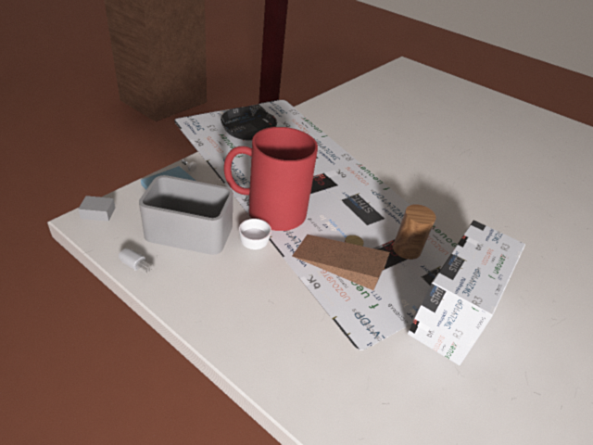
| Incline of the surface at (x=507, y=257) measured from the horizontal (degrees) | 0 |
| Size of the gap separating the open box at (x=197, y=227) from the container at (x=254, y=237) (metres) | 0.013 |
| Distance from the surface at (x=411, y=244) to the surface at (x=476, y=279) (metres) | 0.129 |
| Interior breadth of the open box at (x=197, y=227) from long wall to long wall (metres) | 0.059 |
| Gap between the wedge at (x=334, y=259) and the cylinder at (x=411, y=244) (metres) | 0.030 |
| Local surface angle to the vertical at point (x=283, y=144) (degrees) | 0 |
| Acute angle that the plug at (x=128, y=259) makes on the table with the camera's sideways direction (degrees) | 31 |
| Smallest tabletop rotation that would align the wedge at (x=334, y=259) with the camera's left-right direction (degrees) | 25 |
